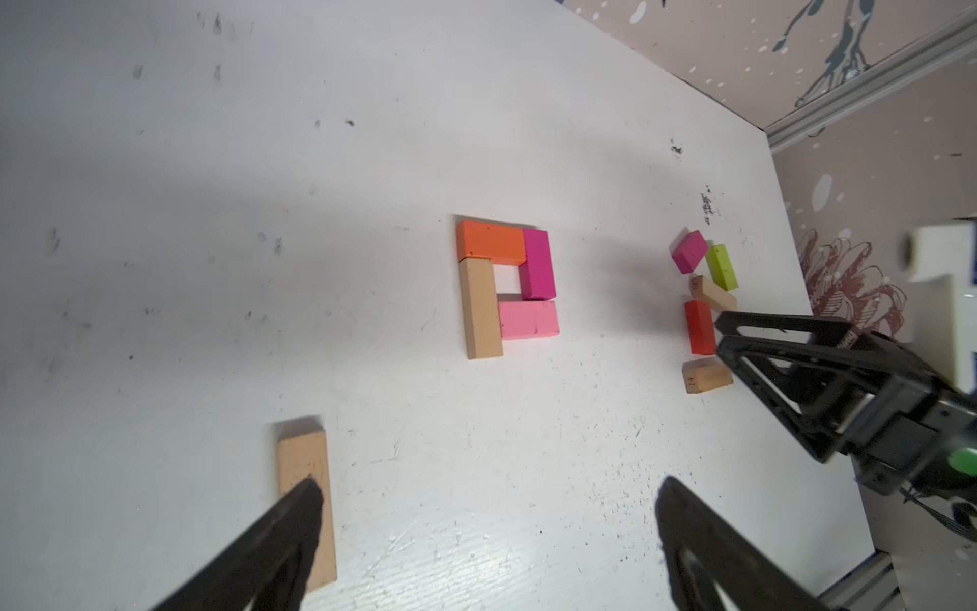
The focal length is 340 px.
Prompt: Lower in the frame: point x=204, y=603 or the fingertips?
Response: Point x=204, y=603.

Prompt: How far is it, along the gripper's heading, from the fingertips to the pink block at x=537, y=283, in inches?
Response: About 8.4in.

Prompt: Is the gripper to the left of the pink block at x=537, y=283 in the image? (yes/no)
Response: Yes.

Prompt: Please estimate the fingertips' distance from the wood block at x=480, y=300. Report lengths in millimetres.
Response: About 182mm.

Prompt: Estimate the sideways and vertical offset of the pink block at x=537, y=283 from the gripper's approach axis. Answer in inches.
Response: Right: 1.8in / down: 1.5in.

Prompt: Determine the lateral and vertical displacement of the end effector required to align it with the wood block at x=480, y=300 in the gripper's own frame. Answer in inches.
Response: Left: 0.2in / down: 1.4in.

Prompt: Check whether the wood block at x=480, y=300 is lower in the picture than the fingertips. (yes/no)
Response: No.

